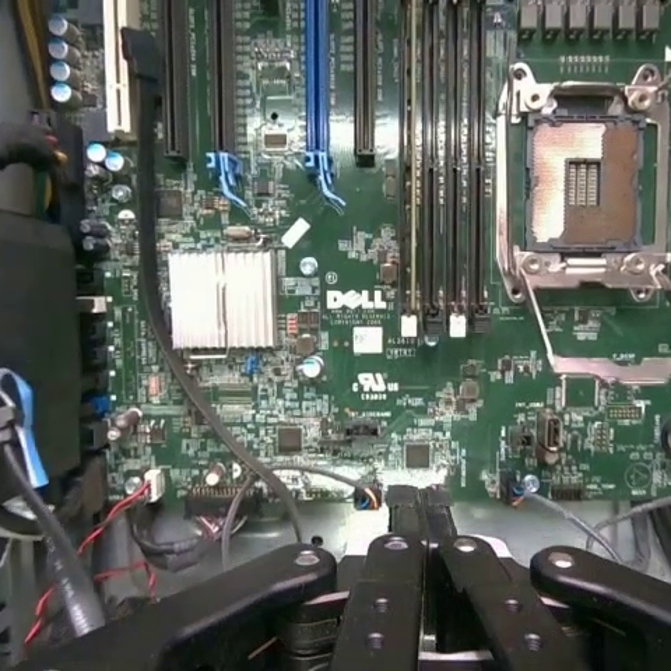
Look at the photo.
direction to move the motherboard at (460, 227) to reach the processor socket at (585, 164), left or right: right
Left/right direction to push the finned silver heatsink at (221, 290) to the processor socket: right.
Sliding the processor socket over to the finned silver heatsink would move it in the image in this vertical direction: down.
